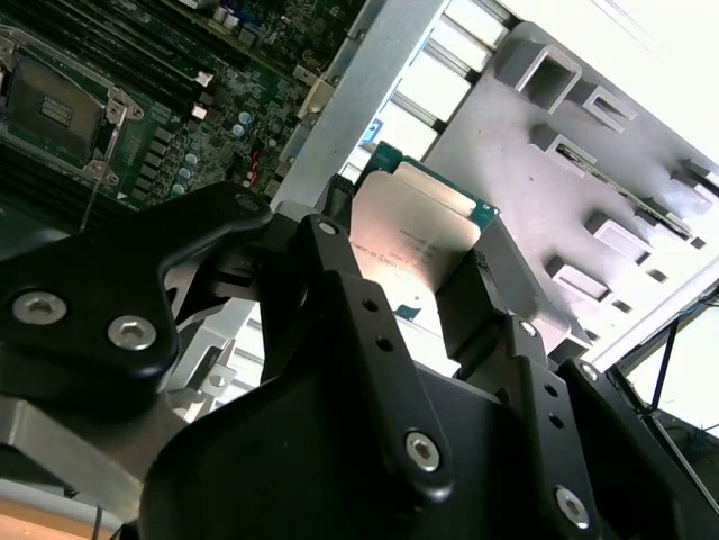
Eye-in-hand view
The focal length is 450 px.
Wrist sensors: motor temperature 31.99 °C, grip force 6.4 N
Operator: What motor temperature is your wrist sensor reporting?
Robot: 31.99 °C
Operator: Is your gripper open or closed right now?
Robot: Partly open, around an object
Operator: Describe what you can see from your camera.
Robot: A black gripper with silver screws holds a computer processor with a metal top and green edges. At the upper left is a green circuit board with an empty-looking socket, and at the right is a pale grey fixture with several raised rectangular holders. A metal rail runs between them.
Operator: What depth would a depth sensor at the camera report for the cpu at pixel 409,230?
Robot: 6 in
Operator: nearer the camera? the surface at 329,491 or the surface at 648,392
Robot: The surface at 329,491
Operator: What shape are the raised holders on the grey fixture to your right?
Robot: Rectangular
